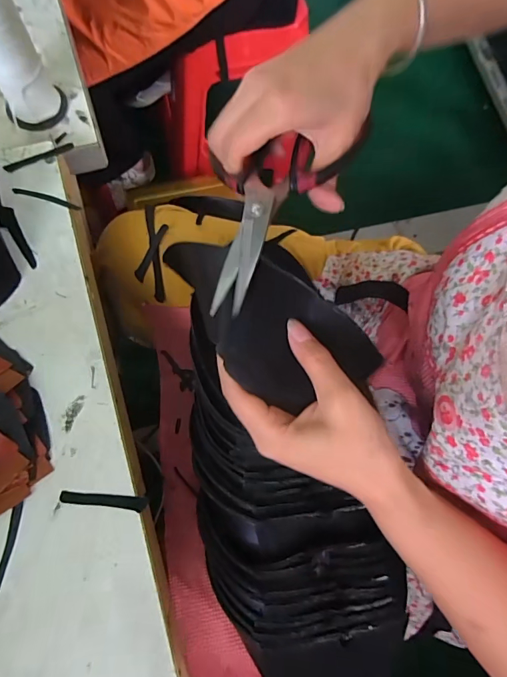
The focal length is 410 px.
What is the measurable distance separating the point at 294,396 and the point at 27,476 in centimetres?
20.9

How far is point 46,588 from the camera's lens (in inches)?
11.44

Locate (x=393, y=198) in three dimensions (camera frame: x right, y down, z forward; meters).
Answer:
(0.502, -0.502, 1.463)

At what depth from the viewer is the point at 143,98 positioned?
1068mm

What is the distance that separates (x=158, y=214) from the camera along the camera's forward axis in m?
0.446

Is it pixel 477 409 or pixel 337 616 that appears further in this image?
pixel 337 616

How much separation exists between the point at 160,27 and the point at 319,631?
89.3 centimetres

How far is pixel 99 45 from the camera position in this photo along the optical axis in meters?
0.735

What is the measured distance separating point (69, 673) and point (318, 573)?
0.600 feet

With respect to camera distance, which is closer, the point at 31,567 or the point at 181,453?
the point at 31,567

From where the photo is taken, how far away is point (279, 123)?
0.256m

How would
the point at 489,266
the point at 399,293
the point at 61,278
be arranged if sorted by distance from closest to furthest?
1. the point at 489,266
2. the point at 61,278
3. the point at 399,293

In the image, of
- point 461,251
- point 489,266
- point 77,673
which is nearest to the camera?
point 489,266

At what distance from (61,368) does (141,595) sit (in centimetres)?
18.0

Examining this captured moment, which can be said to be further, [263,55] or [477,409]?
[263,55]

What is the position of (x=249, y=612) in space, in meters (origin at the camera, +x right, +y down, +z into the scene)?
(-0.003, 0.196, 0.291)

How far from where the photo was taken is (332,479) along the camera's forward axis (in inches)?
9.30

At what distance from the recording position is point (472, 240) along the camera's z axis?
0.247 meters

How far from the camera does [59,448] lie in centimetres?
31.4

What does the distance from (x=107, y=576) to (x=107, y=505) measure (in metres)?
0.048

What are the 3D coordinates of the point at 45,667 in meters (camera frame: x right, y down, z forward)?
(-0.142, 0.225, 0.279)

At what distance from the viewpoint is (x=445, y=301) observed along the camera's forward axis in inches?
9.72

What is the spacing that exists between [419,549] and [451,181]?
61.29 inches
